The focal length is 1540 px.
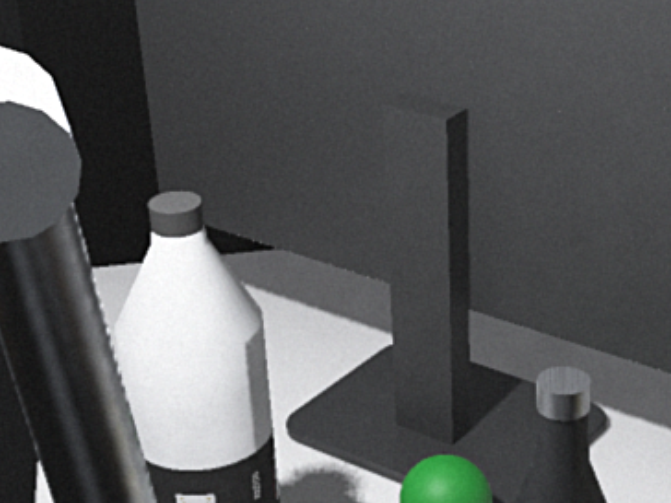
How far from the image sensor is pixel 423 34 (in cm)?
108.3

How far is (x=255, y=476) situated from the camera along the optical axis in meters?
0.943

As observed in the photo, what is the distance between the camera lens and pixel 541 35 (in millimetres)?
1020

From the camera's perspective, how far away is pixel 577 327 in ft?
3.592

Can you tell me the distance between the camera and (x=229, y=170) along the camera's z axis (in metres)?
1.264

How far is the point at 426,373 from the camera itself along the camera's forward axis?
117.3 cm

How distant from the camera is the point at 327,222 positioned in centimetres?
121.6

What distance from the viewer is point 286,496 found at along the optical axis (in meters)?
1.155

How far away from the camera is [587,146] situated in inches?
40.56
